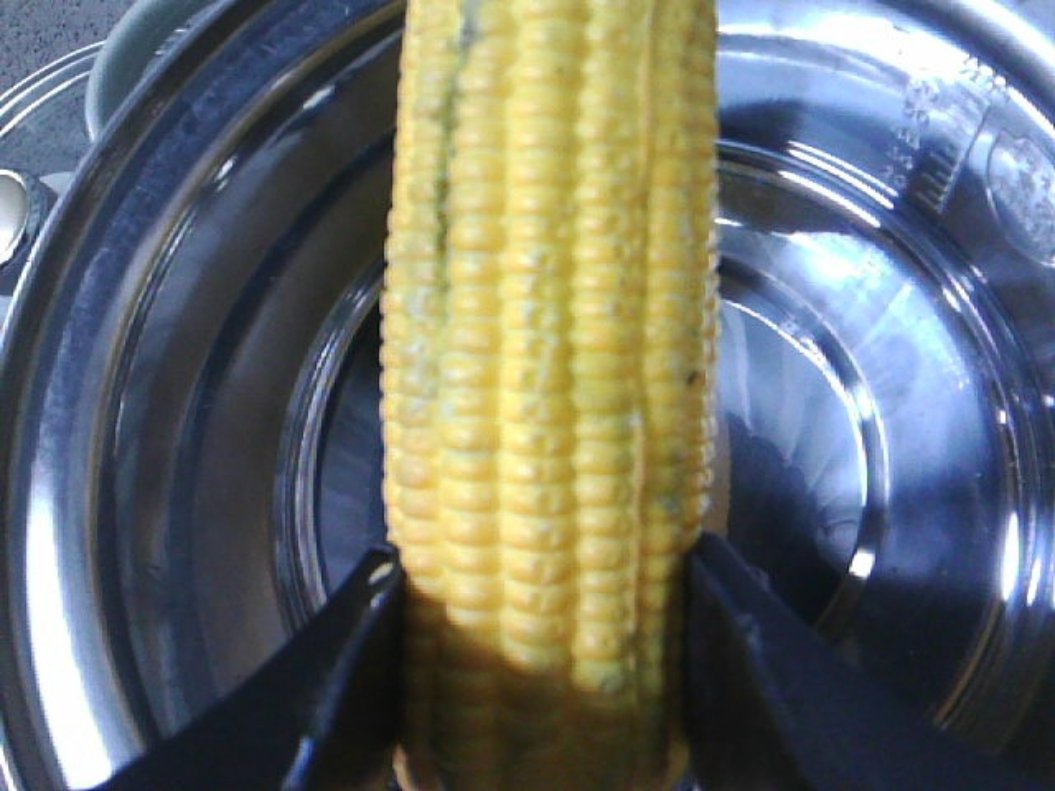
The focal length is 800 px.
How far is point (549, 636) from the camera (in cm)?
9.5
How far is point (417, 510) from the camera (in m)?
0.10
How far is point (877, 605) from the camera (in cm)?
19.7
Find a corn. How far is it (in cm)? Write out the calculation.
Location: (551, 295)
Edges: (383, 395), (711, 395)
Size in the image = 711 - 383 = 328 px
True size ≈ 4.1 cm
Distance = focal length × true size / size in the image = 800 × 4.1 / 328 = 10.0 cm
